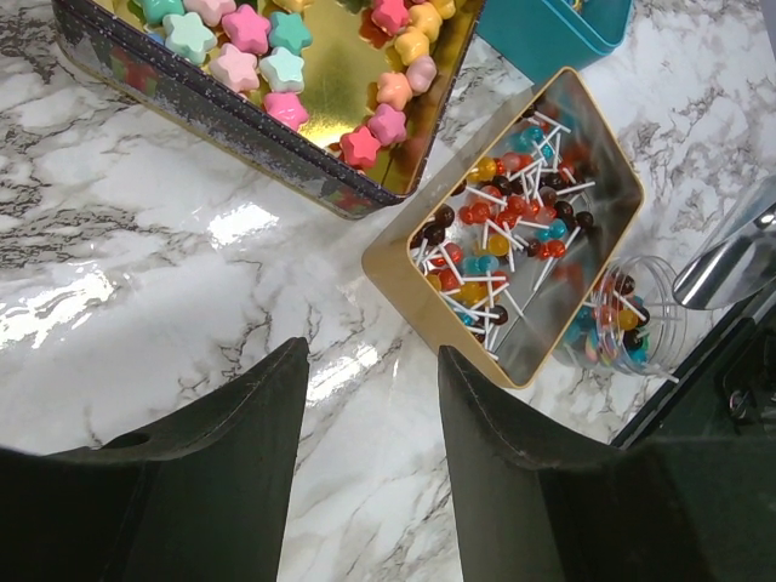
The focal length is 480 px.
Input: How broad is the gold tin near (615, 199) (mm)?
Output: about 126 mm
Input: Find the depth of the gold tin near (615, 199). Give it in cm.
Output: about 35.6 cm
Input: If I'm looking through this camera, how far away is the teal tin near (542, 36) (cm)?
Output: about 32.3 cm
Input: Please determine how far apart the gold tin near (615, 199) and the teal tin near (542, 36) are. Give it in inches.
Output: about 5.0 in
